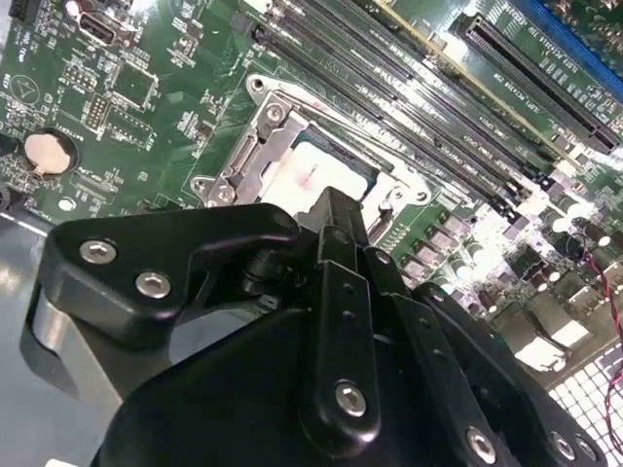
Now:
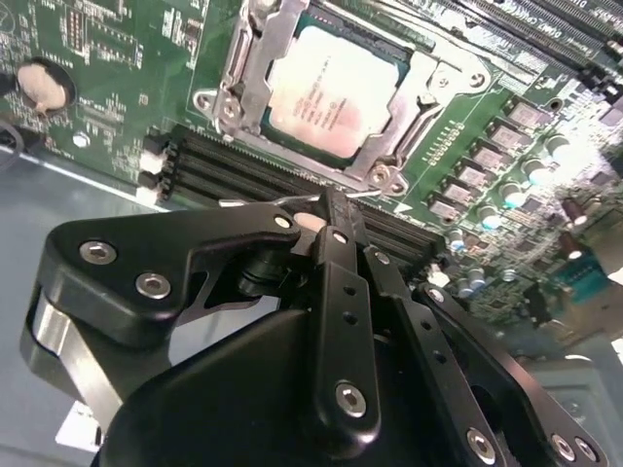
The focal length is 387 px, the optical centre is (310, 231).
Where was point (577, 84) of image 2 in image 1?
[488, 207]
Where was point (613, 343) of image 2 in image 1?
hidden
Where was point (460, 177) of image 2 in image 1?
[405, 268]
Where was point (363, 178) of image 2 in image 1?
hidden
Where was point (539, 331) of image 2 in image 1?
hidden
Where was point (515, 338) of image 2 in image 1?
hidden
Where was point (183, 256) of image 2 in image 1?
on the gripper
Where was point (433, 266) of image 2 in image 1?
hidden
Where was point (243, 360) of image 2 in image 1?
on the gripper
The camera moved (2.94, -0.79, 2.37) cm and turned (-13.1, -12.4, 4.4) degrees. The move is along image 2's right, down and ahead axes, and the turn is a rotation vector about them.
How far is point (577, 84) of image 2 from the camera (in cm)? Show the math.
Match in image 1: (488, 207)
Lens distortion: small
Without the rotation = (488, 207) rotated by (13.1, 12.4, -4.4) degrees = (609, 84)
Parallax in x = 609 - 577 = 32 px
Pixels from centre = 609 - 310 = 299 px
Depth = (focal length * move right - pixels from centre * move ahead) / parallax = (387 * 2.94 - 299 * 2.37) / 32 = (1137.78 - 708.63) / 32 = 429.15 / 32 = 13.4 cm
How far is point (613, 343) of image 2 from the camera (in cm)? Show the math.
Match in image 1: hidden, so can't triangulate
Estimated depth ~ 17.9 cm
